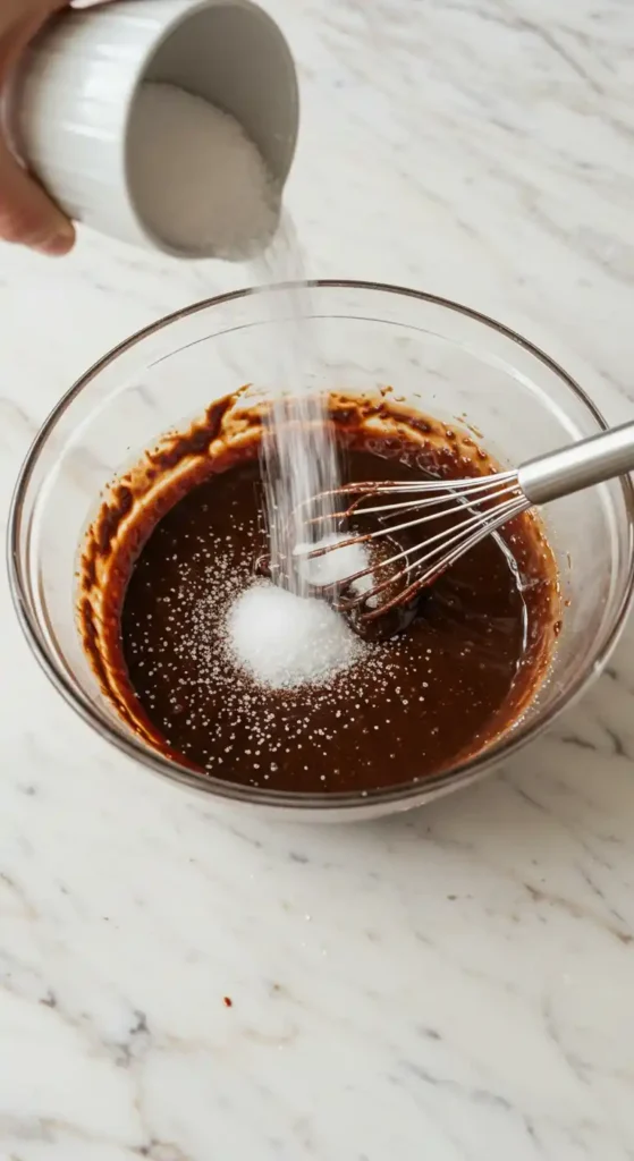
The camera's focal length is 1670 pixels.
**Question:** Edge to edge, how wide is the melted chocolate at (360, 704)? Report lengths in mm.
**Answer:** I'd say 170 millimetres.

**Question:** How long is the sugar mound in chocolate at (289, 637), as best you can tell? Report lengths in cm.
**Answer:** About 4.9 centimetres.

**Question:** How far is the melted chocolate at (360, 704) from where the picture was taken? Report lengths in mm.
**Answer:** The camera is 588 millimetres from the melted chocolate at (360, 704).

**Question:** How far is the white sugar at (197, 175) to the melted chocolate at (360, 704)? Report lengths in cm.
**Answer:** About 19.3 centimetres, straight-line.

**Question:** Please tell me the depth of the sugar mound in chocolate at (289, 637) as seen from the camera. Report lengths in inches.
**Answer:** I'd say 23.5 inches.

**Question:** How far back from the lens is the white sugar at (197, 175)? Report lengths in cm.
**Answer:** 50.5 centimetres or so.

